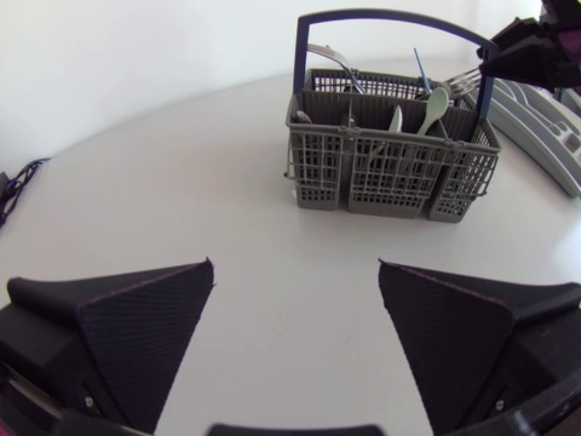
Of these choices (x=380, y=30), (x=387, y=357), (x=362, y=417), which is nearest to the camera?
(x=362, y=417)

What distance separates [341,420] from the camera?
185 mm

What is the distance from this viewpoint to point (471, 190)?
10.05 inches

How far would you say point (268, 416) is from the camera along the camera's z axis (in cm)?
19.2

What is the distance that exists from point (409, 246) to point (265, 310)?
0.558ft

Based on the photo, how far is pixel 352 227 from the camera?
0.311m

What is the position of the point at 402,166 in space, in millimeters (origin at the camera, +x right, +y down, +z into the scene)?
(112, -50, 254)

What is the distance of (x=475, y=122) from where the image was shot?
255mm

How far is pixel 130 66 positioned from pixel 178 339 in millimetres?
598

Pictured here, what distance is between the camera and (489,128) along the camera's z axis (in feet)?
0.764

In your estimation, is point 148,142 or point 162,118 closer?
point 148,142

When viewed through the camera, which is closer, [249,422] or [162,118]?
[249,422]

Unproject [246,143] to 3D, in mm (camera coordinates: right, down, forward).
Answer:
(-71, -119, 426)

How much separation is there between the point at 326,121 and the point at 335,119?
0.012 meters

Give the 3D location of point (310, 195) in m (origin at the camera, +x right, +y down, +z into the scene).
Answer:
(0.023, -0.026, 0.312)

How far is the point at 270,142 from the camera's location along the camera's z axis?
0.424m

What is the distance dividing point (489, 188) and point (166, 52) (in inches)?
25.69

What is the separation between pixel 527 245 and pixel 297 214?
315mm

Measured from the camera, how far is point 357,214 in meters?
0.321

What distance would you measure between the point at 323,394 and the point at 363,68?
685 millimetres

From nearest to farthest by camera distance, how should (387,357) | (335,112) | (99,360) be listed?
1. (99,360)
2. (387,357)
3. (335,112)

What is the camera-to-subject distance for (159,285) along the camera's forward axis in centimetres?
6.9

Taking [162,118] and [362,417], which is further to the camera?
[162,118]
